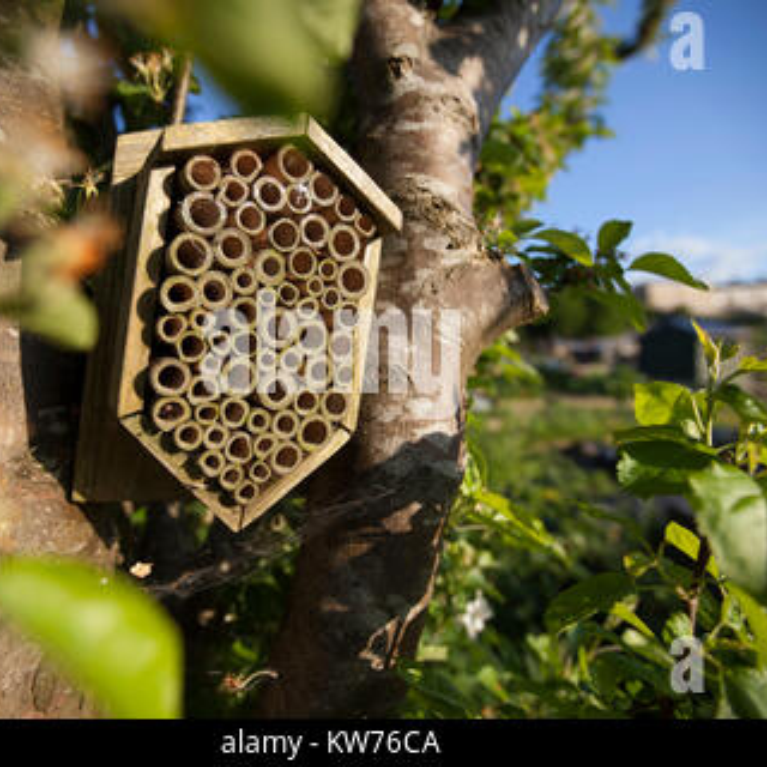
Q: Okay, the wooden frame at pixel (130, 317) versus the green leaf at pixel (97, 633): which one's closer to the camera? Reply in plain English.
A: The green leaf is closest.
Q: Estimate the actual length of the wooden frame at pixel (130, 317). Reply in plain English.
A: Looks like 267 millimetres.
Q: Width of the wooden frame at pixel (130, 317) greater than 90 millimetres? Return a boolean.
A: True
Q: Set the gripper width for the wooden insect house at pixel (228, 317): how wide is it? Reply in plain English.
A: Close to 183 millimetres.
